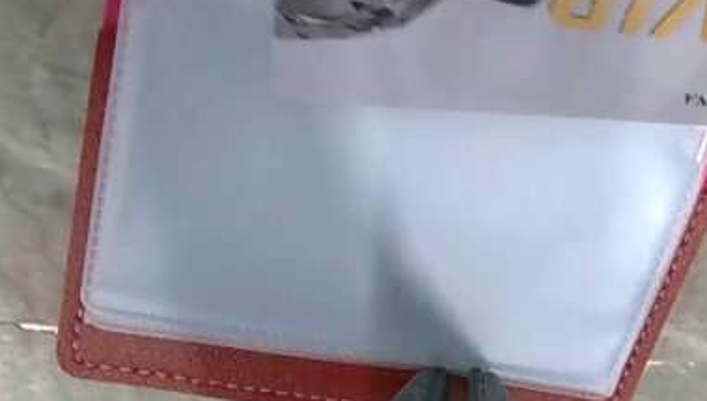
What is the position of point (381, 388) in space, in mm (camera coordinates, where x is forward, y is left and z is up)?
(147, -5, -35)

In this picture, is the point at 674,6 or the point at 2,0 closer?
the point at 674,6

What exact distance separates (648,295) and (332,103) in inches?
2.63

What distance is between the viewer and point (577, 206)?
0.136 meters

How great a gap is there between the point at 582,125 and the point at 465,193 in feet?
0.073

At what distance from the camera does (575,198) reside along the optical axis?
135 millimetres

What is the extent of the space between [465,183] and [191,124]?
44 mm

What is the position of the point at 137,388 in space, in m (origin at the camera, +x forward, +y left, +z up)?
(0.149, 0.038, -0.034)

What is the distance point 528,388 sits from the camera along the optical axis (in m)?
0.147

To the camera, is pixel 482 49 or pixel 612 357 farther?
pixel 612 357

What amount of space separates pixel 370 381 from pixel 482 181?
0.140 ft

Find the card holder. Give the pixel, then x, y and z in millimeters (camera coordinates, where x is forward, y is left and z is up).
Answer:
(260, 377), at (146, 16, -32)

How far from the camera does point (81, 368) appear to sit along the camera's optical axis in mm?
145

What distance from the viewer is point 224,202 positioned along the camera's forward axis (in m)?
0.135

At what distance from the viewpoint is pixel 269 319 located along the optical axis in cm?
14.2

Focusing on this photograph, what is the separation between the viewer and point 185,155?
0.133 m

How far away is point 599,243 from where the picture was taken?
138 mm

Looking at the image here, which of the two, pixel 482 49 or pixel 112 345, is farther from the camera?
pixel 112 345
